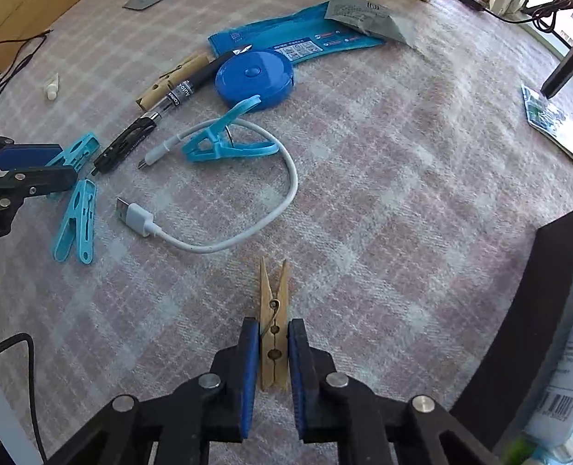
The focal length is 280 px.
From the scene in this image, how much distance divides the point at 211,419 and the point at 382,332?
98mm

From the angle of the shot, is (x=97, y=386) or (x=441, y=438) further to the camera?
(x=97, y=386)

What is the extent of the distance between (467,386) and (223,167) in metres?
0.19

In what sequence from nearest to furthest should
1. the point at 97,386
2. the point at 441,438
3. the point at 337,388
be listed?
the point at 441,438 → the point at 337,388 → the point at 97,386

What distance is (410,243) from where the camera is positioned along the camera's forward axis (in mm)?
142

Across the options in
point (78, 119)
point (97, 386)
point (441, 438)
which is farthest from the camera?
point (78, 119)

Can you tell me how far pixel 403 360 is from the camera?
125 mm

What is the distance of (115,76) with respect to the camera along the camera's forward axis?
0.655 ft

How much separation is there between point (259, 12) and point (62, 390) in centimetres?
35.3

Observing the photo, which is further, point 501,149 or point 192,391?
point 501,149

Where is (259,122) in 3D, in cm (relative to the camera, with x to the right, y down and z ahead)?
(-1.6, -6.9, 16.8)

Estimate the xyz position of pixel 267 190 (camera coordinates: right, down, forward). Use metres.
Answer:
(-0.010, -0.023, 0.154)

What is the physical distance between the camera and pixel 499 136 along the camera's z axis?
0.16 metres

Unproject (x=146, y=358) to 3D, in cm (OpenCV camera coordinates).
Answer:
(-7.8, 7.0, 13.3)

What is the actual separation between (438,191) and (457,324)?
7.6cm

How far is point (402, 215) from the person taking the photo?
146mm

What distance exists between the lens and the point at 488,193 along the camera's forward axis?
147 millimetres

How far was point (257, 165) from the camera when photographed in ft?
0.52

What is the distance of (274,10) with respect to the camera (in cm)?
20.7

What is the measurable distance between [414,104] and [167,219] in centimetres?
17.7

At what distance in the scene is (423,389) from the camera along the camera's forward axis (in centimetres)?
12.0

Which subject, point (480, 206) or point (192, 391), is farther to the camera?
point (480, 206)

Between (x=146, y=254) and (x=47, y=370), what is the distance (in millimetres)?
128
